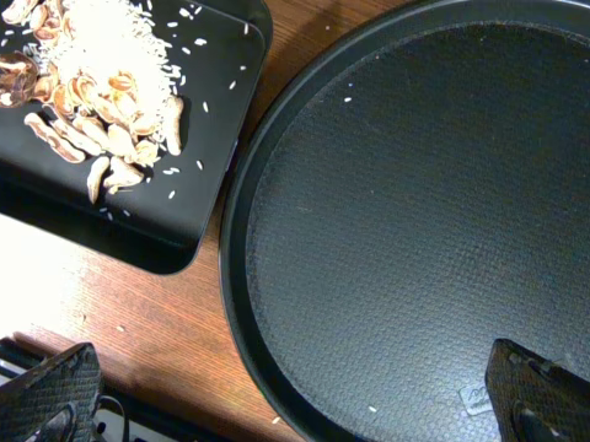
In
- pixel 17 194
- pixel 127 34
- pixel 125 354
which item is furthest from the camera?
pixel 125 354

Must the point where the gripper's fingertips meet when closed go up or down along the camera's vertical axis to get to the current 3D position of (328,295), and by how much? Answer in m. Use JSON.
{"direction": "down", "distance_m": 0.022}

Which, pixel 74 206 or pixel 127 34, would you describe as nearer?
pixel 127 34

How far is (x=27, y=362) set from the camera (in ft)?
1.055

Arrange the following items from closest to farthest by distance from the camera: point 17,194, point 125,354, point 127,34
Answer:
point 127,34
point 17,194
point 125,354

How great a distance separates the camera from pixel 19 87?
0.283 meters

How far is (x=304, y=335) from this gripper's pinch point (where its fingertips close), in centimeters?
22.2

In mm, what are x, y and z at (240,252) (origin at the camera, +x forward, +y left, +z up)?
(293, 40, -23)

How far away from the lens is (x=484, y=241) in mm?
287

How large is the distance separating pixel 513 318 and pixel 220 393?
23.7 cm

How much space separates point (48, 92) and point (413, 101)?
25.8cm

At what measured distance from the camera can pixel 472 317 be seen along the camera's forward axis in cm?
29.8

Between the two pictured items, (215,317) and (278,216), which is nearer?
(278,216)

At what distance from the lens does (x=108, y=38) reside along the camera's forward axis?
0.276m

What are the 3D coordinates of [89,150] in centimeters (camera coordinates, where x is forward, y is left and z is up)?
(29.1, 15.0, 5.2)

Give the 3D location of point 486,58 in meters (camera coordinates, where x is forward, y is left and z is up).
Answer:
(0.264, -0.128, 0.109)

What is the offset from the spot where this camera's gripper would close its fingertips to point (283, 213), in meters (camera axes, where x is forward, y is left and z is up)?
(0.198, 0.008, 0.040)

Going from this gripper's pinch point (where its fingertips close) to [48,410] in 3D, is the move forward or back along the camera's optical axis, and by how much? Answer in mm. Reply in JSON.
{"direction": "back", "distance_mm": 19}

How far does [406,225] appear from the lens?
0.949 ft

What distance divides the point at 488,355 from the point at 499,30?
0.233 meters

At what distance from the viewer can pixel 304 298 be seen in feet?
1.000

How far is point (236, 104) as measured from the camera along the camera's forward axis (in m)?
0.283

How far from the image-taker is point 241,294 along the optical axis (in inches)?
11.71

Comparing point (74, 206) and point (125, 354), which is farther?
point (125, 354)

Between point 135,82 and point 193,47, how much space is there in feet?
0.157

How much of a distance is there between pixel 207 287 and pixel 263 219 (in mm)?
72

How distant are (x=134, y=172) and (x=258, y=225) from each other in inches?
3.87
